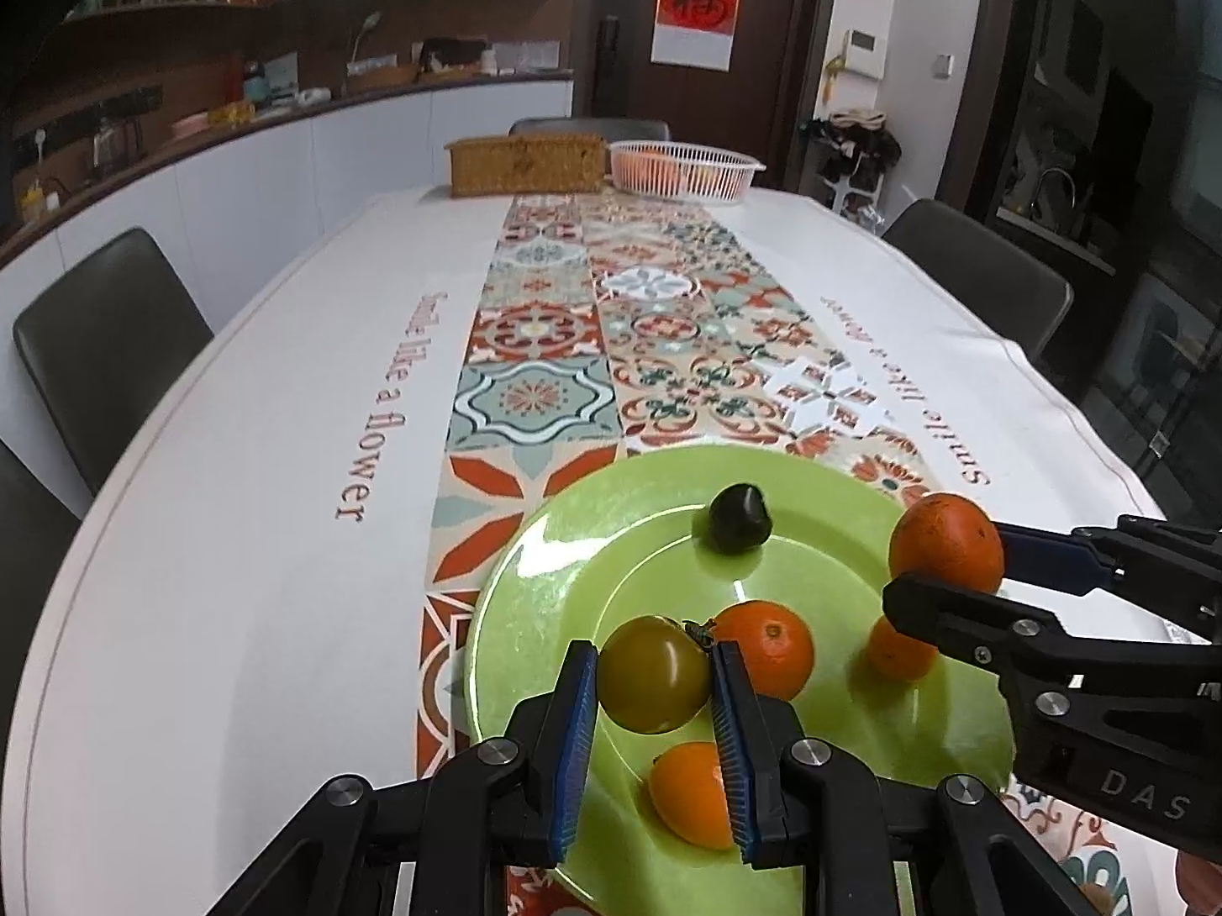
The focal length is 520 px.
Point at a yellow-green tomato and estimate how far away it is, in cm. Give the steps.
Position in the image: (651, 667)
Edge pixels: (611, 634), (689, 719)
Apparent size = sqrt((689 - 611)^2 + (719 - 634)^2) = 115 px
Physical size ≈ 2.6 cm
Depth = focal length * physical size / apparent size = 520 * 2.6 / 115 = 11.8 cm
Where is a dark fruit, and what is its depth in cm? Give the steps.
Position in the image: (740, 523)
Edge pixels: (725, 488), (747, 550)
Apparent size = sqrt((747 - 725)^2 + (550 - 488)^2) = 66 px
Physical size ≈ 2.8 cm
Depth = focal length * physical size / apparent size = 520 * 2.8 / 66 = 22.1 cm
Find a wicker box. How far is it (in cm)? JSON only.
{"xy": [492, 163], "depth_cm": 64.2}
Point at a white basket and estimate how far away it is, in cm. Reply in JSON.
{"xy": [675, 171], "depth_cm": 68.0}
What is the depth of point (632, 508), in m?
0.225
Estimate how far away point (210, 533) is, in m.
0.207
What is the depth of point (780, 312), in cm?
42.7
